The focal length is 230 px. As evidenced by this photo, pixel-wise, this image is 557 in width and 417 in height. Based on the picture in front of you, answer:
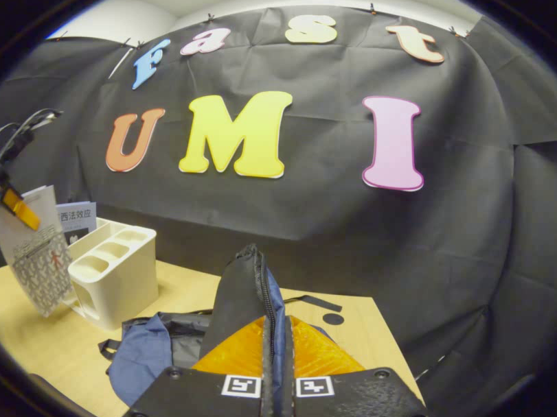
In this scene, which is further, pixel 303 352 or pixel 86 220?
pixel 86 220

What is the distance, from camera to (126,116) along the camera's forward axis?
0.78m

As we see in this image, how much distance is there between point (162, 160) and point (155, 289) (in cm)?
49.9

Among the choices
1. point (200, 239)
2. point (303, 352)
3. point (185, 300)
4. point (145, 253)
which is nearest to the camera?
point (303, 352)

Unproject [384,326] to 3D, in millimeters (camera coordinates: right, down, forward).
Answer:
(277, 333, 458)

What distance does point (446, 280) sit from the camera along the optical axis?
1.640 feet

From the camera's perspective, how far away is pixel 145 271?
1.442 ft

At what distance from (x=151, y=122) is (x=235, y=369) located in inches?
37.35

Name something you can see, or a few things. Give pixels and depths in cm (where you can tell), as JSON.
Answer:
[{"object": "book", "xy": [36, 252]}, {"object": "shelf", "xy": [115, 272], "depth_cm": 32.7}, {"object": "table", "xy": [46, 341]}, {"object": "bag", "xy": [245, 300], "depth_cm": 16.0}]

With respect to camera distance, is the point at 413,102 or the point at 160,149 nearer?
the point at 413,102

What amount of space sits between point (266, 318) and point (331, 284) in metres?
0.56

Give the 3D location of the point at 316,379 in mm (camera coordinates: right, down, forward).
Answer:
(15, 69, 58)

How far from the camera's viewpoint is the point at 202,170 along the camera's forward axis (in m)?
0.68

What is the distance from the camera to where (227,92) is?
657 mm

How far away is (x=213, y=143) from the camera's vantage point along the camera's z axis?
66.8cm

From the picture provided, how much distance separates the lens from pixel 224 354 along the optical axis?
8.1 cm

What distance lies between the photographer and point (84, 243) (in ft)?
1.23

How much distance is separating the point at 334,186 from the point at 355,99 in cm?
30.6
